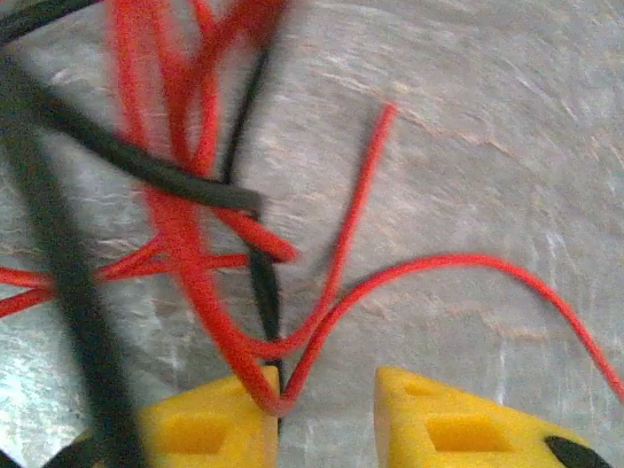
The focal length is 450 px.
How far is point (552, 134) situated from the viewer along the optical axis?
14.1cm

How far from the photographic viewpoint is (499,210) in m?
0.137

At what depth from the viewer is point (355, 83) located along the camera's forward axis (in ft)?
0.396

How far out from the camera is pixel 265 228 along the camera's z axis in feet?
0.380

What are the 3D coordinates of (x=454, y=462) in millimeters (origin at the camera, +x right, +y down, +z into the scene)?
(19, 30, 59)

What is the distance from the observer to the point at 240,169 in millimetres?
114

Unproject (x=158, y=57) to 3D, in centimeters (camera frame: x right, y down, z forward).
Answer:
(-3.4, -3.9, 10.0)

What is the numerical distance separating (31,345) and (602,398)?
176 mm

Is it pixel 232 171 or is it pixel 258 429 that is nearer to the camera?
pixel 258 429

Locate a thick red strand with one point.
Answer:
(186,252)

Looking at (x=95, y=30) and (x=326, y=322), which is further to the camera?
(x=326, y=322)

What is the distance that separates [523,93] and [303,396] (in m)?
0.112

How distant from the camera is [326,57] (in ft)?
0.387

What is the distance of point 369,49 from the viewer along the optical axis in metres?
0.121

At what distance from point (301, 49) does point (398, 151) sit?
38 mm

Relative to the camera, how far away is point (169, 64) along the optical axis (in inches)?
4.02

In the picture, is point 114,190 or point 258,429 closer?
point 258,429
